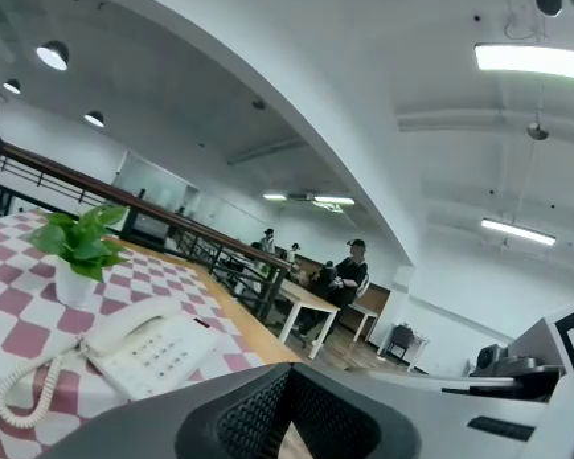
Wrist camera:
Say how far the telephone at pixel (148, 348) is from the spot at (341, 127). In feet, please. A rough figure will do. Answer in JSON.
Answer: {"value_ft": 7}
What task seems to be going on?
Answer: Unclear; gripper is empty near a table
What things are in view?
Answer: Telephone, potted plant, checkered tablecloth, tables, railing, people, ceiling lights
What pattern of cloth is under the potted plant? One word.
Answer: Checkered
